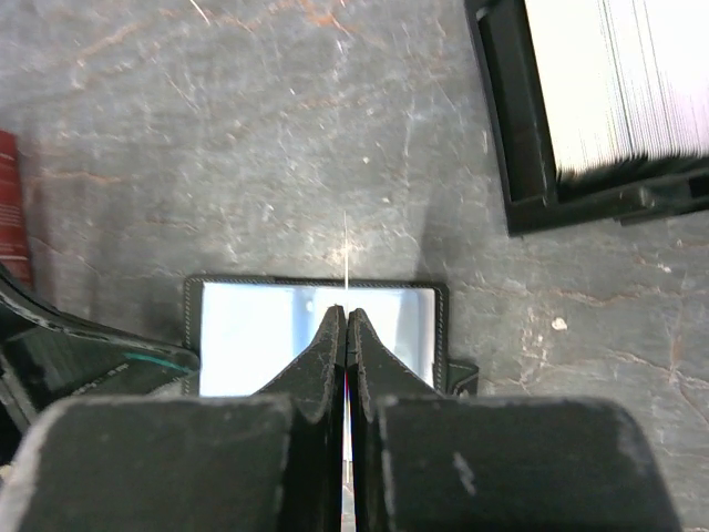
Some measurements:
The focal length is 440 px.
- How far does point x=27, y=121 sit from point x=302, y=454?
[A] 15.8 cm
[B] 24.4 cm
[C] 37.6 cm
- C
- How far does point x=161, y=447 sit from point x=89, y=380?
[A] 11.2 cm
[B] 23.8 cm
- B
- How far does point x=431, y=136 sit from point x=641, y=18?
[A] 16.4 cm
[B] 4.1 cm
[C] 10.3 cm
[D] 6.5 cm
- C
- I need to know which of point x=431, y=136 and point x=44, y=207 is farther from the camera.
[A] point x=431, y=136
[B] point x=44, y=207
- B
